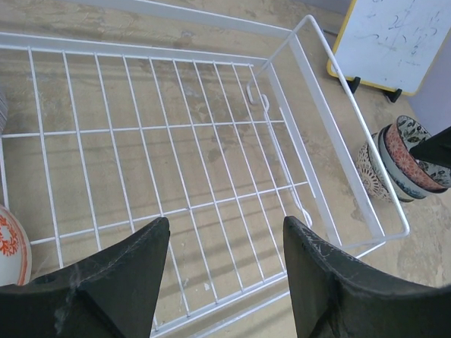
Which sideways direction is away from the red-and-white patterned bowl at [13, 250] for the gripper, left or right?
right
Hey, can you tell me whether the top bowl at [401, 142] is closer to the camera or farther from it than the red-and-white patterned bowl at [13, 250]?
farther
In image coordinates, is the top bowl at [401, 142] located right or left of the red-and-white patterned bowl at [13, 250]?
right
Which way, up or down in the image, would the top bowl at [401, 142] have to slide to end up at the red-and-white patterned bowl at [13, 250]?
down
